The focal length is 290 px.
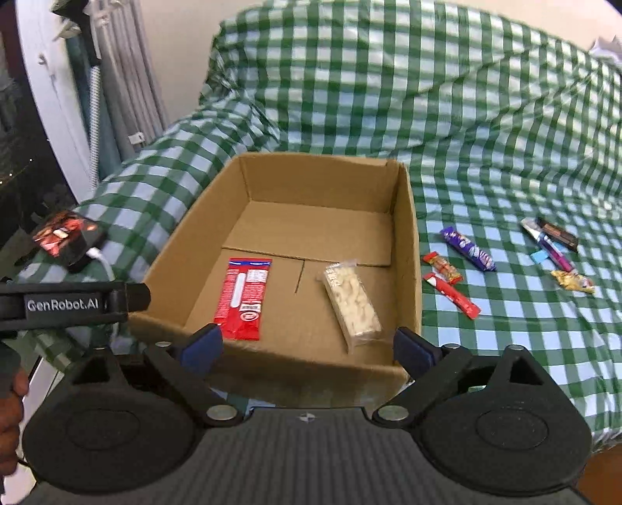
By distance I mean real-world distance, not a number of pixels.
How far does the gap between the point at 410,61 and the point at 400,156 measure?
0.237 meters

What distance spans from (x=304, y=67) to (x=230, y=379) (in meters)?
0.658

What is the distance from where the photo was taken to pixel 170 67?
30.87 inches

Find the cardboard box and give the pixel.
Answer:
(406, 249)

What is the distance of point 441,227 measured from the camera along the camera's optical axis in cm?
49.7

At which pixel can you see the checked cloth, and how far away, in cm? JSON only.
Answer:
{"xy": [388, 97], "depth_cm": 57.6}

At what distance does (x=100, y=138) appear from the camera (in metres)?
0.653

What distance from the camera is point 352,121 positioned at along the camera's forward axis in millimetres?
626

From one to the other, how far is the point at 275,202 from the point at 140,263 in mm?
273

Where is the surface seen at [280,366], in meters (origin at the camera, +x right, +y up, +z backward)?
(-0.023, -0.088, -0.230)

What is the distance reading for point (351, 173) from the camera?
0.453m

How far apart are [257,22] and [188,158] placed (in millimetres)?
425

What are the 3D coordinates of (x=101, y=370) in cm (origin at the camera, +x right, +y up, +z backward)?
(-6.7, -3.6, -7.3)

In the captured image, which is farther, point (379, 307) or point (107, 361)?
point (379, 307)

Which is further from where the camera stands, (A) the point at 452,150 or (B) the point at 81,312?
(A) the point at 452,150

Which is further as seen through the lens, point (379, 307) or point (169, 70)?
point (169, 70)

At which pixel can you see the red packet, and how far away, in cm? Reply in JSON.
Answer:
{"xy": [243, 297], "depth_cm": 36.9}

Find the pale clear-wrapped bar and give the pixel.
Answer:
[352, 303]

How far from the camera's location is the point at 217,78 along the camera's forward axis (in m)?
0.659

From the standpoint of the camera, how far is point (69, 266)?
0.821 ft

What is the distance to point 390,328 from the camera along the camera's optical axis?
0.337 m
